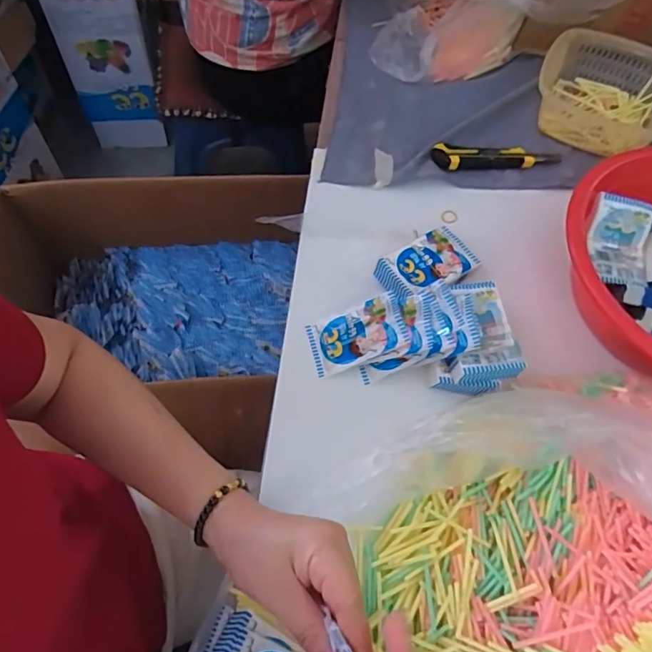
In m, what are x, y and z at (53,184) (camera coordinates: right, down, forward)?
(-0.414, -0.215, 0.722)

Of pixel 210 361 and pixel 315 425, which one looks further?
pixel 210 361

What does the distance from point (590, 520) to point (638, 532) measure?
0.033 meters

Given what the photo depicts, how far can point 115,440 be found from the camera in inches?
15.02

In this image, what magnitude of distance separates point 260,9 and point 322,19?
4.66 inches

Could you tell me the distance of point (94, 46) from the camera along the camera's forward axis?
3.936 feet

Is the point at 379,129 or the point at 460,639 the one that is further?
the point at 379,129

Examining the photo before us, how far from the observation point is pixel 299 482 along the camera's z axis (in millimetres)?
450

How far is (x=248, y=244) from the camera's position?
2.919ft

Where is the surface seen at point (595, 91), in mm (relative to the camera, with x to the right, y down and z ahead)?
(406, -354, 774)

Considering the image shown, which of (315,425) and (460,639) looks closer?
(460,639)

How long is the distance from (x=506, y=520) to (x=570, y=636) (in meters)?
0.091

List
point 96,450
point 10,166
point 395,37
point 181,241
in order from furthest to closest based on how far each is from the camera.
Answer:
point 10,166 > point 181,241 > point 395,37 > point 96,450

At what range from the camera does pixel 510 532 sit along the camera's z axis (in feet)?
1.407

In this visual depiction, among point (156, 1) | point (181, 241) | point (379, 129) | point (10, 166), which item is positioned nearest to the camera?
point (379, 129)

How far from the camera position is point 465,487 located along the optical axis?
446 millimetres

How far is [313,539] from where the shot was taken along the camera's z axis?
0.308 m

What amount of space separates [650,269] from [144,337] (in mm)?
713

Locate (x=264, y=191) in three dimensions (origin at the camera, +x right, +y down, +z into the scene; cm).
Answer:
(-10.1, -21.5, 78.0)

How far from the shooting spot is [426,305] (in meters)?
0.510

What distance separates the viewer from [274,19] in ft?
2.733

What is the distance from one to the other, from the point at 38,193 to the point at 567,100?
81.7 cm

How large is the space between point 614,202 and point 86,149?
1.450m
